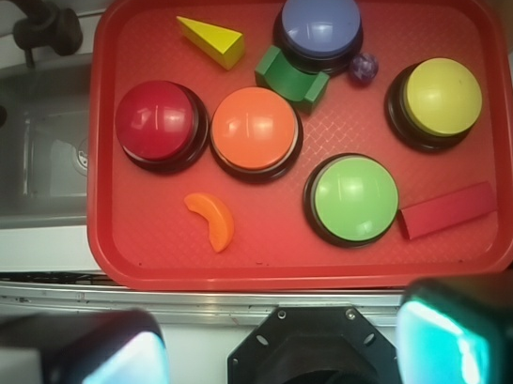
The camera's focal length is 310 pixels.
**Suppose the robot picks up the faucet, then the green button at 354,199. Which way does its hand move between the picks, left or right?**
right

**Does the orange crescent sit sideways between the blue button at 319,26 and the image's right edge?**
no

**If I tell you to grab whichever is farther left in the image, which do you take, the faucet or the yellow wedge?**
the faucet

